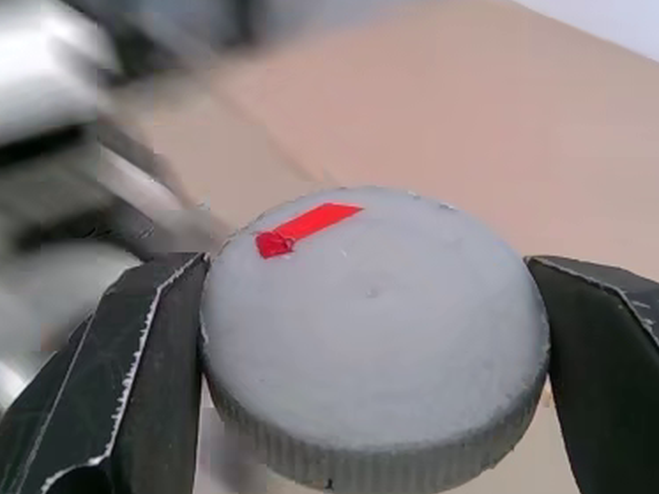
<question>Calculate the distance from the surface at x=515, y=371 to the round grey lid at x=375, y=334. A rough figure will do. Don't use digits.</question>
<answer>Two centimetres</answer>
<question>Measure how far the surface at x=647, y=346 and the surface at x=96, y=489 are from each other. A rough figure will do. Don't use digits.</question>
<answer>Five centimetres</answer>
<question>How far from the camera would you say the round grey lid at x=375, y=334 is? A rough figure will do. Don't use digits.</question>
<answer>Nine centimetres</answer>
<question>Which is nearer to us in this shot, the surface at x=113, y=157 or the surface at x=647, y=346?</question>
<answer>The surface at x=647, y=346</answer>
<question>How far are the surface at x=347, y=479 and the surface at x=113, y=157 from each other? A rough figure will do. Don't use digits.</question>
<answer>Fifteen centimetres</answer>
